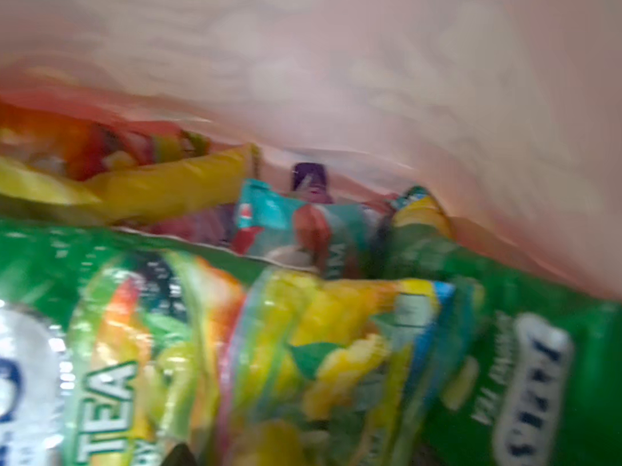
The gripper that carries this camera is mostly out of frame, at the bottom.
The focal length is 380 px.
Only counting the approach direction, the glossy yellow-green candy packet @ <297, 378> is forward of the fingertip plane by 1.5 cm.
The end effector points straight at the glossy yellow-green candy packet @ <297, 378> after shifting 0.0 cm left and 1.1 cm up.
